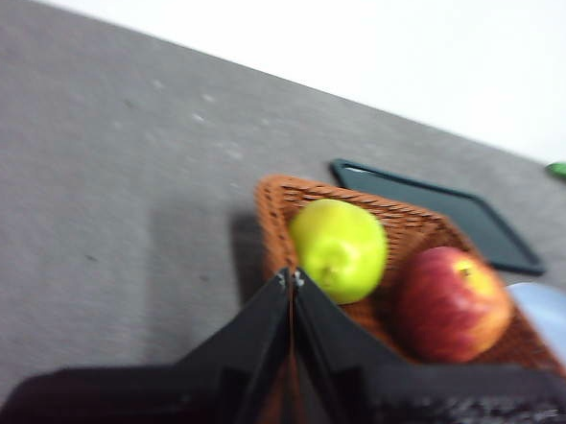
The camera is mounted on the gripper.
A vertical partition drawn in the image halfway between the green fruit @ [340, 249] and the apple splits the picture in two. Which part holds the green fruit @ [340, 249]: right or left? left
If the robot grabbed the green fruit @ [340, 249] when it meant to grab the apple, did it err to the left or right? left
